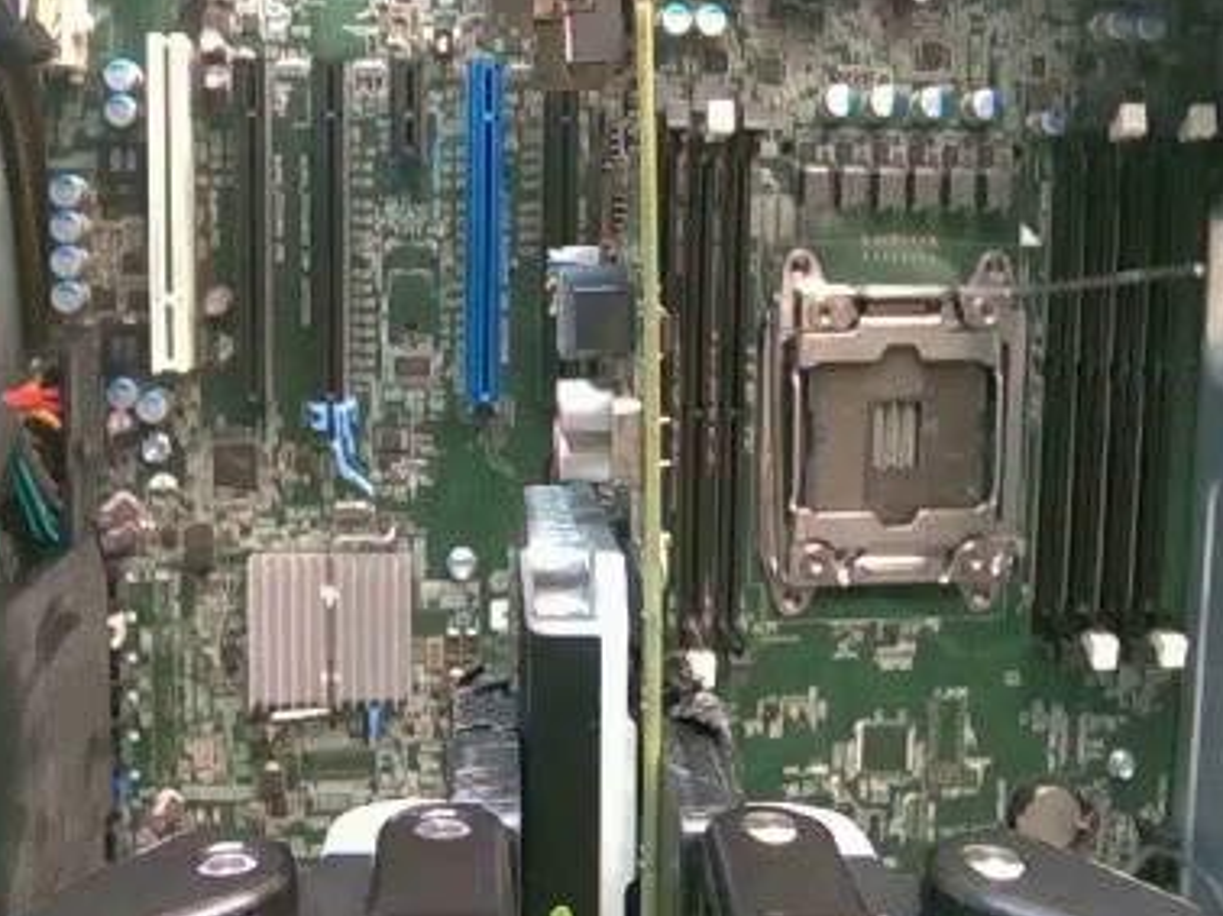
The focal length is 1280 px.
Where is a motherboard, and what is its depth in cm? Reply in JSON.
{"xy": [347, 250], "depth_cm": 34.2}
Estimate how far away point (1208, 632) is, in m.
0.364
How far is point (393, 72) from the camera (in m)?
0.335
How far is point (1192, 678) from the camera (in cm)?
36.9
